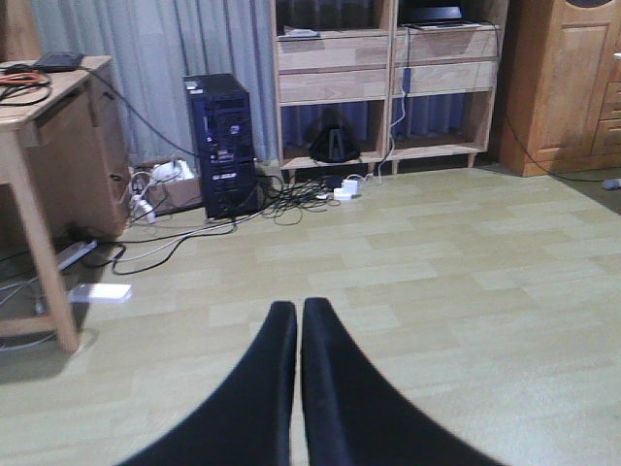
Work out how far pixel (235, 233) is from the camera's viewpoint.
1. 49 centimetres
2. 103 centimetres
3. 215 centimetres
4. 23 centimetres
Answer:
3
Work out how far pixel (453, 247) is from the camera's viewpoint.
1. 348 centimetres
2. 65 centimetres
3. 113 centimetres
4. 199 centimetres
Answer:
4
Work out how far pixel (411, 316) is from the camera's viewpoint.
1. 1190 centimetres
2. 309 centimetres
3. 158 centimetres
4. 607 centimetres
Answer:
3
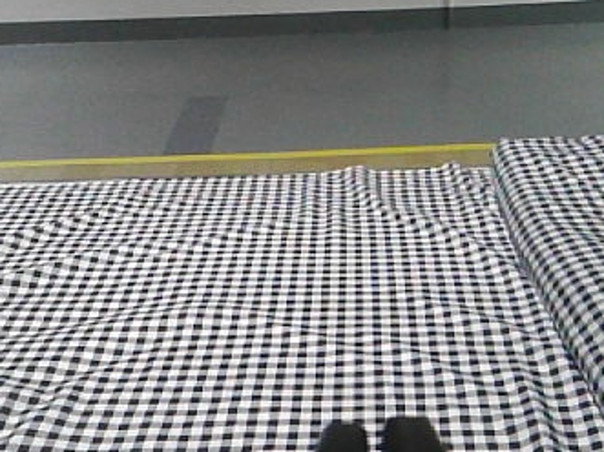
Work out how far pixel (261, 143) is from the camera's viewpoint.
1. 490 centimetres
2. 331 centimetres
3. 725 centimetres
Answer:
2
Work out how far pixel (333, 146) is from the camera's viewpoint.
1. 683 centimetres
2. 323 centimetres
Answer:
2
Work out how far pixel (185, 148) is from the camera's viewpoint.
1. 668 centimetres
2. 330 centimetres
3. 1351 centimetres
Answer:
2
